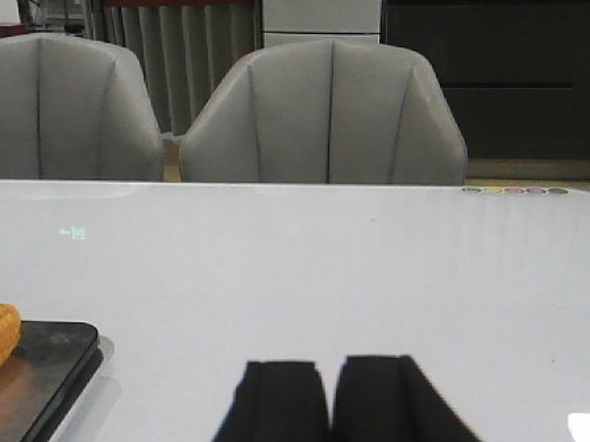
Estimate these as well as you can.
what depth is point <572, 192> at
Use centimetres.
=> 85.8 centimetres.
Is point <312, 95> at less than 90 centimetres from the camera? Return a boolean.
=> False
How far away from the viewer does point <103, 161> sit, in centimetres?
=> 117.6 centimetres.
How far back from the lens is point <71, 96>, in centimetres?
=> 119.7 centimetres.
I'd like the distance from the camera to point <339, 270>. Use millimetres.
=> 640 millimetres.
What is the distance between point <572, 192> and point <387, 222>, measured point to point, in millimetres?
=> 280 millimetres.
